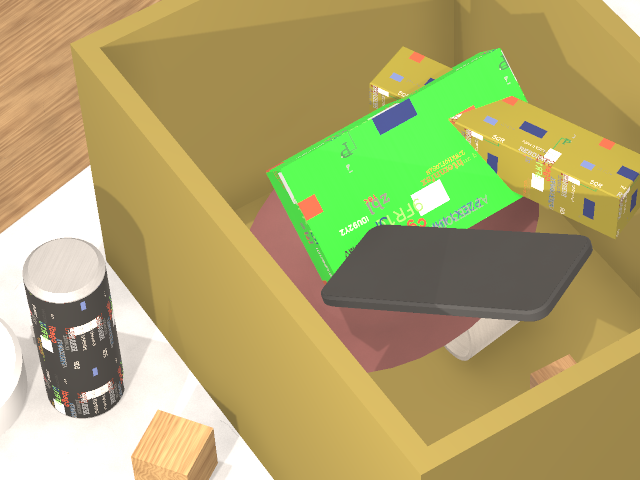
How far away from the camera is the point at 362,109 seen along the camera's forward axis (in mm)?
1845

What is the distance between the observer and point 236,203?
1835mm

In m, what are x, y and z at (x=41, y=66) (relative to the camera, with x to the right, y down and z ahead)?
(-0.318, -0.198, 2.957)

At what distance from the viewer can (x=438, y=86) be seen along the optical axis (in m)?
1.65

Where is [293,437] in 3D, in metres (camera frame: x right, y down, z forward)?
(-0.016, 0.123, 1.611)

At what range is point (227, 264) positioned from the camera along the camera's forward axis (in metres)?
1.57

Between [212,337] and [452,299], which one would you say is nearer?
[452,299]

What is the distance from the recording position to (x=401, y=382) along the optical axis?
1737mm

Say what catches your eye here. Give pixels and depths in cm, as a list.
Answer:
- block (175, 450): 166.4 cm

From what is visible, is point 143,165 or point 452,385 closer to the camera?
point 143,165

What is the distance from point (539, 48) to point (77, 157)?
47.52 inches

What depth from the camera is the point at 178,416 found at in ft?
5.52

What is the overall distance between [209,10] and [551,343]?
32.4 centimetres

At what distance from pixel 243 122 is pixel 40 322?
0.22 metres

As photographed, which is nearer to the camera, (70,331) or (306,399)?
(306,399)

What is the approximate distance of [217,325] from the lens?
1646 mm

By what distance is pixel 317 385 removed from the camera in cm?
151.9

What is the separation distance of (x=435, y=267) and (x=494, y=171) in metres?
0.12
